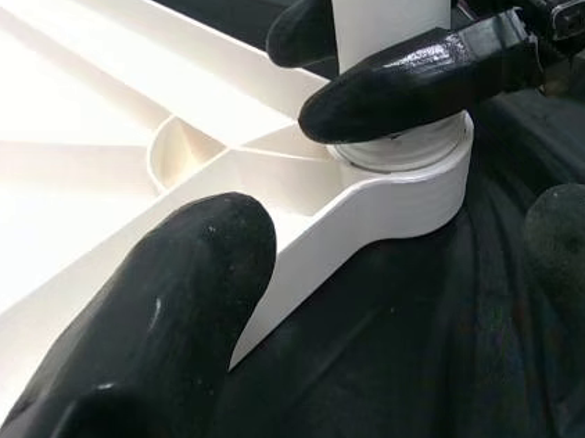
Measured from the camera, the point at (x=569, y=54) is 15.0 cm away.
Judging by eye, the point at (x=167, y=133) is 21.1 cm from the camera.
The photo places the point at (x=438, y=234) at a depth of 19.8 cm.
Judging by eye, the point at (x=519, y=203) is 20.3 cm from the camera.
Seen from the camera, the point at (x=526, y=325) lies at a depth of 17.0 cm.
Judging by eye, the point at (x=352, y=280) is 19.2 cm from the camera.
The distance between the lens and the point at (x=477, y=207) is 20.4 cm.
